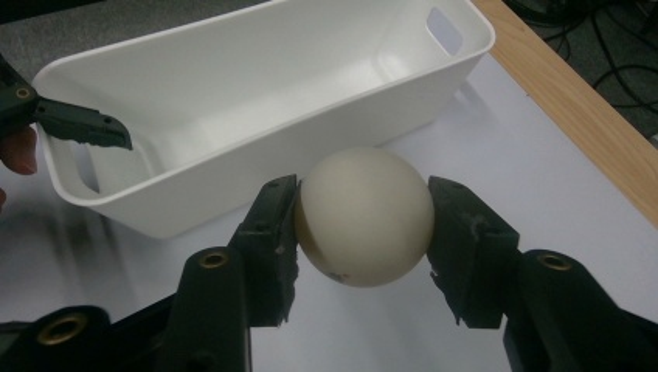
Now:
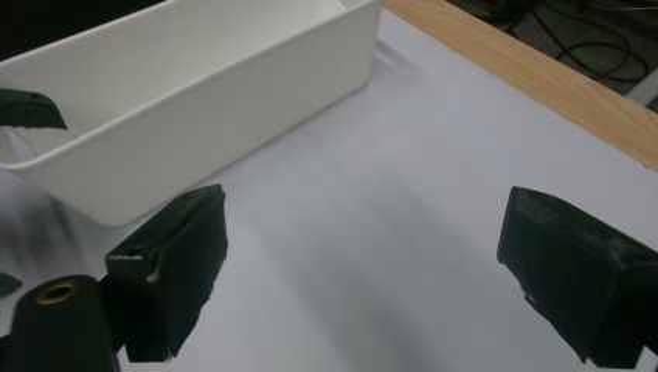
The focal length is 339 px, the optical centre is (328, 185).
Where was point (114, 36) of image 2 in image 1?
[188, 37]
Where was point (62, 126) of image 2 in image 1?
[128, 147]
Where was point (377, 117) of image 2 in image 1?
[439, 160]
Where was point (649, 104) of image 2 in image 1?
out of view
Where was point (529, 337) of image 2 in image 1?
out of view
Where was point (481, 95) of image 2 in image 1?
[549, 156]
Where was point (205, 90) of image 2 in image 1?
[286, 134]
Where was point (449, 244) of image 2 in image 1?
hidden
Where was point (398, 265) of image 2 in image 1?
[436, 332]
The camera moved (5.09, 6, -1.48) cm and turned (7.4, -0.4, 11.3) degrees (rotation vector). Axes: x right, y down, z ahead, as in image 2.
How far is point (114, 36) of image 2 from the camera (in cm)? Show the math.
Same point in image 1: (188, 37)
Lens distortion: small
With the camera's turn undone = (188, 37) rotated by (-7.4, 0.4, -11.3) degrees = (175, 115)
Disparity in y = 115 - 36 = 79 px
Pixels from centre = 115 - 185 = -70 px
Depth = (focal length * move down - pixels from centre * move ahead) / disparity = (339 * 6 - (-70) * (-1.48)) / 79 = (2034 - 103.6) / 79 = 1930.4 / 79 = 24.4 cm
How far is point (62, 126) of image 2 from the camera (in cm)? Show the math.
Same point in image 1: (128, 147)
Lens distortion: small
With the camera's turn undone = (128, 147) rotated by (-7.4, 0.4, -11.3) degrees = (132, 230)
Disparity in y = 230 - 126 = 104 px
Pixels from centre = 230 - 185 = 45 px
Depth = (focal length * move down - pixels from centre * move ahead) / disparity = (339 * 6 - 45 * (-1.48)) / 104 = (2034 - (-66.6)) / 104 = 2100.6 / 104 = 20.2 cm
